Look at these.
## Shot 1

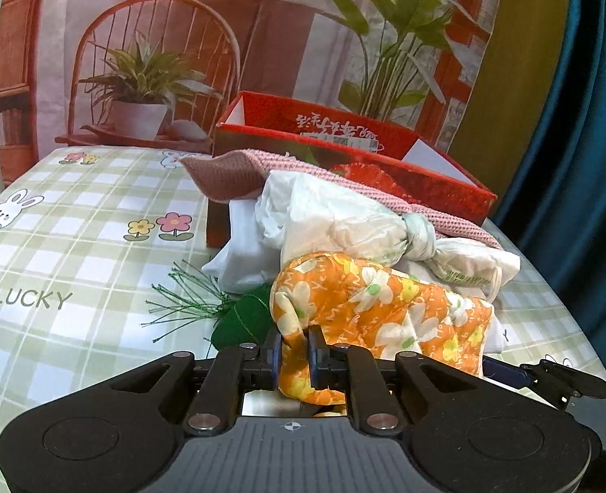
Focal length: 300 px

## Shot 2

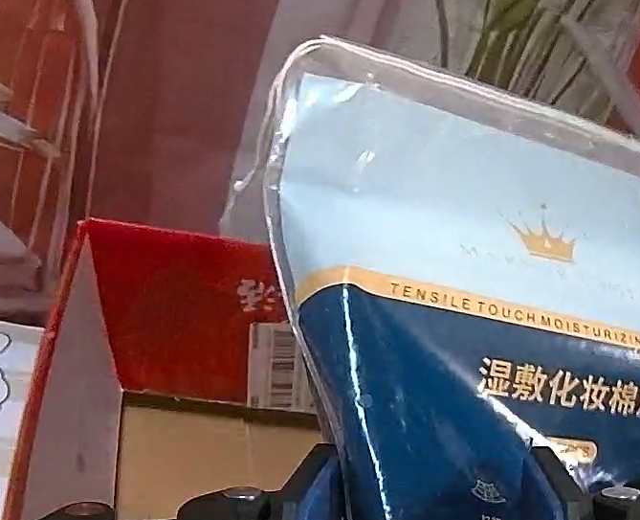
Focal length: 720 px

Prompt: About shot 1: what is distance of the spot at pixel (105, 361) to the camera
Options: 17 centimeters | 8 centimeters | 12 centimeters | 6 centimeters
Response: 17 centimeters

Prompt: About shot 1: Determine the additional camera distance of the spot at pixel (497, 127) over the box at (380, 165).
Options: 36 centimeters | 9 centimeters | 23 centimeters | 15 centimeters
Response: 36 centimeters

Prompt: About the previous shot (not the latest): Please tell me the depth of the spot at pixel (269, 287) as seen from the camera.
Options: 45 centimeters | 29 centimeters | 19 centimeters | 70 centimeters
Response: 19 centimeters

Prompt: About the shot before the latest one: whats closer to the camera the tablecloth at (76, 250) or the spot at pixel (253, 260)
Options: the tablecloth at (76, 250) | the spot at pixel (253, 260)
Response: the spot at pixel (253, 260)

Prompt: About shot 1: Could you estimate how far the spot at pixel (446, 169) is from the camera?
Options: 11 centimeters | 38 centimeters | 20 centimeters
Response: 38 centimeters

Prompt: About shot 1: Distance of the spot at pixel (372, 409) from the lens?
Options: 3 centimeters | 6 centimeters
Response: 6 centimeters

